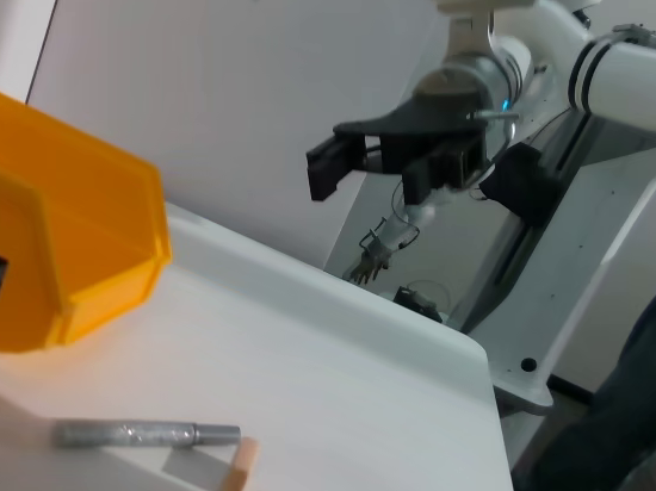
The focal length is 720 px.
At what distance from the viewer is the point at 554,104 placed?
187.1 centimetres

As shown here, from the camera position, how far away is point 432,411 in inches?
24.02

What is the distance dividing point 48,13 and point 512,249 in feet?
5.194

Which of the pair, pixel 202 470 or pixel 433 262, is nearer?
pixel 202 470

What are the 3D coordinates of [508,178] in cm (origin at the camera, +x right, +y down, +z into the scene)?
(50.8, -19.0, 206.3)

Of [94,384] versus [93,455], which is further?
[94,384]

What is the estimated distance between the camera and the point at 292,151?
86.0 cm

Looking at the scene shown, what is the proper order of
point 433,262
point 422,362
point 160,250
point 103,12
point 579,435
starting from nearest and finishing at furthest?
point 160,250 < point 422,362 < point 103,12 < point 579,435 < point 433,262

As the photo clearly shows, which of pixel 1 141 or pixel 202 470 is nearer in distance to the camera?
pixel 202 470

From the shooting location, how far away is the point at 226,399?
0.499 meters

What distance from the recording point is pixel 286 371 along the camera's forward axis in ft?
1.874

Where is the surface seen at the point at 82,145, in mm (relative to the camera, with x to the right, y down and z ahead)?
(-178, -72, 527)

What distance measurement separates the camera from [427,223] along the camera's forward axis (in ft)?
6.765

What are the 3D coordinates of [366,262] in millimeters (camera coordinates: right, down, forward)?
(115, 52, 2159)

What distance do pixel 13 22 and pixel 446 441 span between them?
1.985ft

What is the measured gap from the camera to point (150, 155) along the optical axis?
879mm

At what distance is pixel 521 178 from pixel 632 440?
2.972ft

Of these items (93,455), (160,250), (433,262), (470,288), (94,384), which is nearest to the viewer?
(93,455)

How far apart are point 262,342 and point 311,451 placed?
136 millimetres

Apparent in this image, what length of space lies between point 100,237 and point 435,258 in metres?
2.154

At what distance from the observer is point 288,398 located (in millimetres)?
533

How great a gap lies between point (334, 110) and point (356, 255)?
1774 mm

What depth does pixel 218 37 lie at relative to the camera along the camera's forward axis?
831 mm
